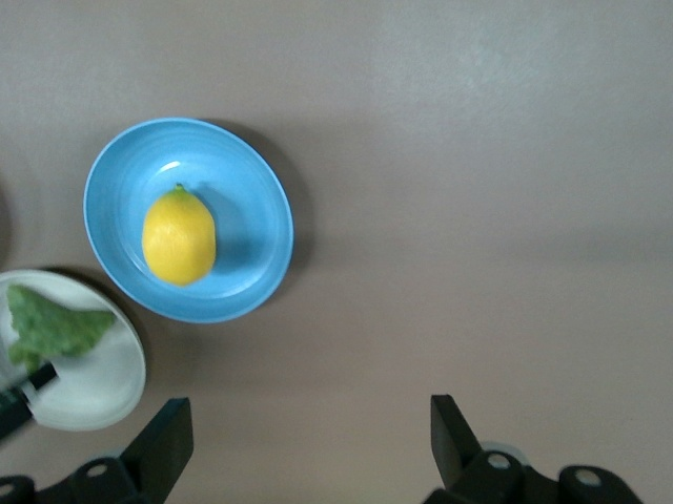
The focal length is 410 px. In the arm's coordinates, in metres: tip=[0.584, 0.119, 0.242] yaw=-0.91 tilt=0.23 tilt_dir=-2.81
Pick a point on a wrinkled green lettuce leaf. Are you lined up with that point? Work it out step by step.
Wrinkled green lettuce leaf: at (53, 330)
Where the gripper would land: (344, 230)
Gap right in the image ≈ -0.304 m
Gap up in the image ≈ -0.102 m
Image right, in the arm's axes = (cos(yaw), sin(yaw)) = (cos(-0.91), sin(-0.91)) = (0.614, -0.790)
Image up, in the arm's axes = (-sin(yaw), cos(yaw)) = (0.790, 0.614)
Move = gap right × image right + gap up × image up = -0.304 × (0.614, -0.790) + (-0.102) × (0.790, 0.614) = (-0.267, 0.178) m
Goal = tip + move = (0.584, 0.119) + (-0.267, 0.178) = (0.317, 0.297) m
Length of the move = √((-0.267)² + 0.178²) = 0.321 m
Lined up (within 0.02 m)? 0.321 ≥ 0.02, so no
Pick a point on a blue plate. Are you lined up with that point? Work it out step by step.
Blue plate: at (158, 154)
Where the gripper would land: (344, 230)
Gap right in the image ≈ -0.171 m
Gap up in the image ≈ 0.075 m
Image right, in the arm's axes = (cos(yaw), sin(yaw)) = (cos(-0.91), sin(-0.91)) = (0.614, -0.790)
Image up, in the arm's axes = (-sin(yaw), cos(yaw)) = (0.790, 0.614)
Move = gap right × image right + gap up × image up = -0.171 × (0.614, -0.790) + 0.075 × (0.790, 0.614) = (-0.046, 0.181) m
Goal = tip + move = (0.584, 0.119) + (-0.046, 0.181) = (0.538, 0.300) m
Length of the move = √((-0.046)² + 0.181²) = 0.187 m
Lined up (within 0.02 m)? 0.187 ≥ 0.02, so no
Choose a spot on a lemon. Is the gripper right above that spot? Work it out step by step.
Lemon: at (179, 226)
Where the gripper would land: (344, 230)
Gap right in the image ≈ -0.136 m
Gap up in the image ≈ 0.020 m
Image right, in the arm's axes = (cos(yaw), sin(yaw)) = (cos(-0.91), sin(-0.91)) = (0.614, -0.790)
Image up, in the arm's axes = (-sin(yaw), cos(yaw)) = (0.790, 0.614)
Move = gap right × image right + gap up × image up = -0.136 × (0.614, -0.790) + 0.020 × (0.790, 0.614) = (-0.068, 0.120) m
Goal = tip + move = (0.584, 0.119) + (-0.068, 0.120) = (0.516, 0.239) m
Length of the move = √((-0.068)² + 0.120²) = 0.138 m
Lined up (within 0.02 m)? 0.138 ≥ 0.02, so no
